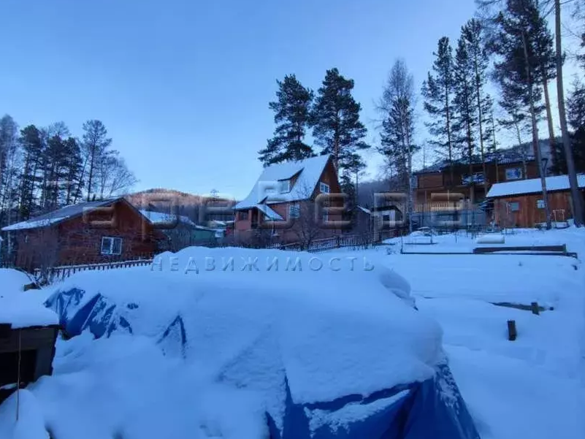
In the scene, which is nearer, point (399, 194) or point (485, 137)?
point (399, 194)

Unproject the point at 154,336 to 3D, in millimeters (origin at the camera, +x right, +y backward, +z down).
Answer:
(-901, -2127, 758)

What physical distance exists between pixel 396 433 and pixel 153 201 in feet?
89.9

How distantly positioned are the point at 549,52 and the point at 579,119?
7808 mm

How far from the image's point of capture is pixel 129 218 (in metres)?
18.5

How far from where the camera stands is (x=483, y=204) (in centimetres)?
2728

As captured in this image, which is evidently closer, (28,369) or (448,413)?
(448,413)

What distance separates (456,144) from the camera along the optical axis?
30.3m

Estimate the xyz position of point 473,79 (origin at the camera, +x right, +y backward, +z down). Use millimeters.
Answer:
(15197, -29034, -11770)

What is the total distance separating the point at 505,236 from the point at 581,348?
12223mm

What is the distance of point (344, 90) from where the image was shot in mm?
28489

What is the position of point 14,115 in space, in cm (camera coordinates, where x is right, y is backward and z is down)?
(-1925, -2231, -722)

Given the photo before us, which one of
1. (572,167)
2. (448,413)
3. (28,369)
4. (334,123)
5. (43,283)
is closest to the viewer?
(448,413)

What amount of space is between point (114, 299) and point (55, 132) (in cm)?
3240

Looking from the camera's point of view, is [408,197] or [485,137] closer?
[408,197]

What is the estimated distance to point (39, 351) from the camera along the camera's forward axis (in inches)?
78.6

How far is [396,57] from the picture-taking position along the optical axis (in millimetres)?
24012

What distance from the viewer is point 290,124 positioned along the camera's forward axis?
1158 inches

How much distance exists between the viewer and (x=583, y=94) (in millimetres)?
24730

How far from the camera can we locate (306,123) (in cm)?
2939

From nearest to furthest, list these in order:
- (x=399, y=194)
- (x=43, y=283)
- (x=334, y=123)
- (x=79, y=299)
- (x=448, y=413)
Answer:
(x=448, y=413), (x=79, y=299), (x=43, y=283), (x=399, y=194), (x=334, y=123)

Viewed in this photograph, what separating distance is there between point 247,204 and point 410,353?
73.0 ft

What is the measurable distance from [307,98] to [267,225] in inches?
574
